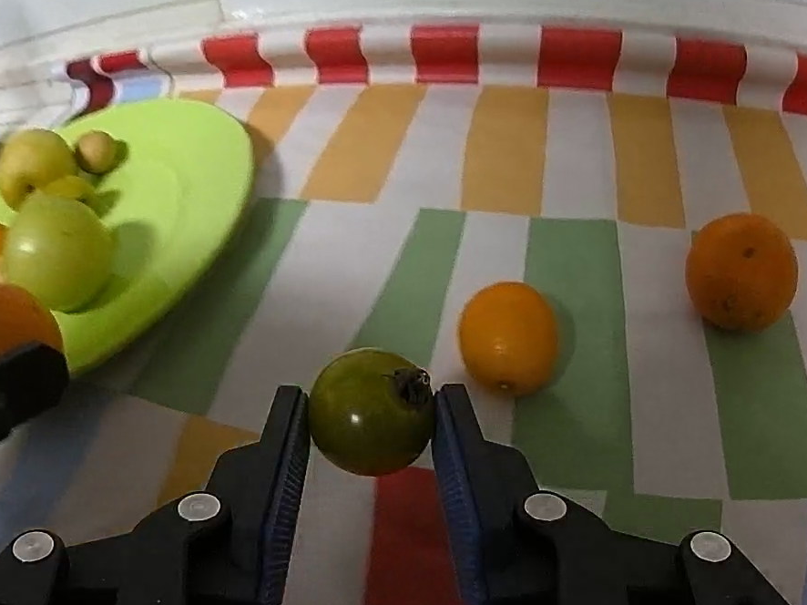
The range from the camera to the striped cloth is 229 millimetres.
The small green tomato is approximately 26 millimetres in width.
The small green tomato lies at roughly 106 millimetres from the camera.
